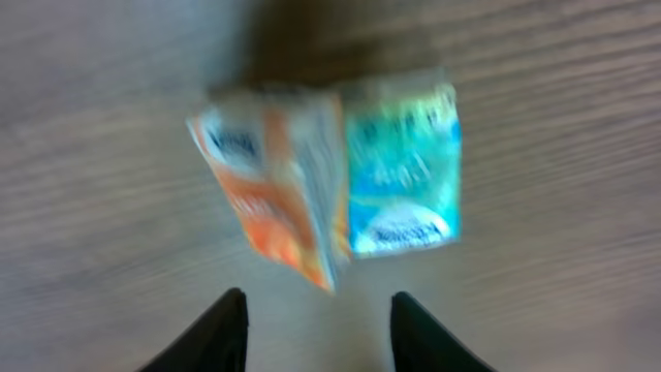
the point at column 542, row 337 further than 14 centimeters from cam Yes
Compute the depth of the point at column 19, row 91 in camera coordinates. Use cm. 12.8 centimeters
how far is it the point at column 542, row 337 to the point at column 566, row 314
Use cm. 2.9 centimeters
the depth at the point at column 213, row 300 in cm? 20.4 centimeters
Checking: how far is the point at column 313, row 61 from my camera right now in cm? 13.4 centimeters
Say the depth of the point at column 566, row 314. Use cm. 25.5 centimeters
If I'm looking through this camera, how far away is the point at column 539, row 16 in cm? 13.3 centimeters
